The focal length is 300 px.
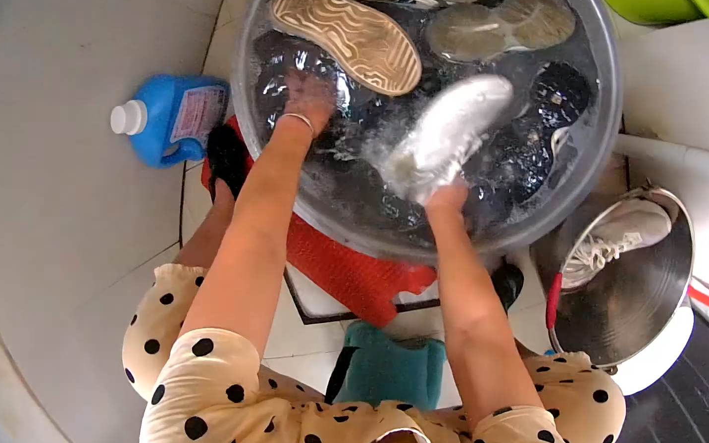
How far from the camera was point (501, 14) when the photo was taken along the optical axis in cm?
36.4

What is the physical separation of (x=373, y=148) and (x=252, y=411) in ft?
1.28

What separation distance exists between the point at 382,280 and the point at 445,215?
30.1 centimetres

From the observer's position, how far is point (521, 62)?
403 millimetres

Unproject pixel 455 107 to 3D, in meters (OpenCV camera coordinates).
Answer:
(0.148, -0.170, 0.411)

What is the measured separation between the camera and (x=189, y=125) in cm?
52.9

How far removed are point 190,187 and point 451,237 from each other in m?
0.68

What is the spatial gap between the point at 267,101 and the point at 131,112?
0.803 ft

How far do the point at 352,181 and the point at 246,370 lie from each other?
0.36 meters

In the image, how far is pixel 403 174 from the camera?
0.51m

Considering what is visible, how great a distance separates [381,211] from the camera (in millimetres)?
525

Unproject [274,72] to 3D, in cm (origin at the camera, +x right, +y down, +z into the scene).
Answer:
(-14.3, -25.8, 47.1)

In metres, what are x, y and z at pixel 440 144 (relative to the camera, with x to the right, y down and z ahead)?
(0.135, -0.121, 0.455)

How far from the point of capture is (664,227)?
33.0cm

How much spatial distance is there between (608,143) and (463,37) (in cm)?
32.2

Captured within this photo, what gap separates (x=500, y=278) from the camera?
641mm

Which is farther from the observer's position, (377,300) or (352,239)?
(377,300)

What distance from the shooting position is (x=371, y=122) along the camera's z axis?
48.8 centimetres

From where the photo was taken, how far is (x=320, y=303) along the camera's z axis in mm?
791
